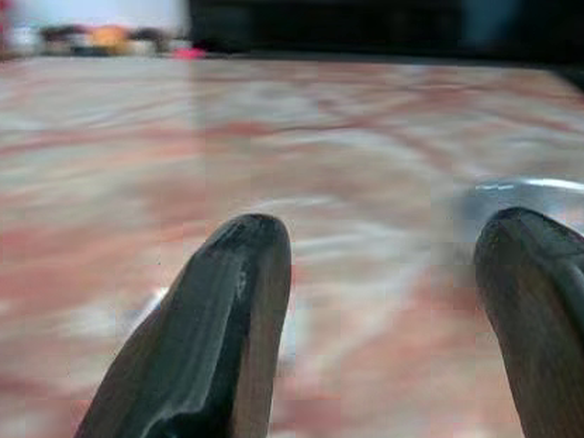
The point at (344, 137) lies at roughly 23.3 inches from the camera.
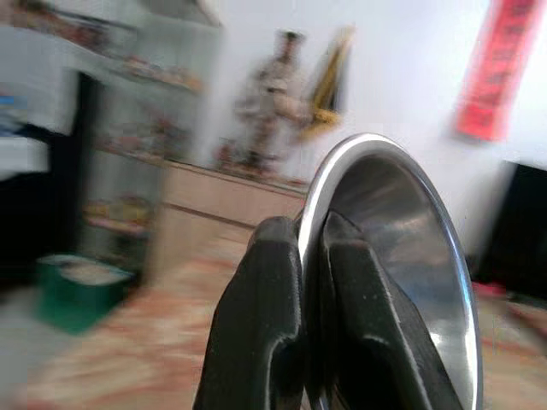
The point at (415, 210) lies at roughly 6.7 inches from the camera.
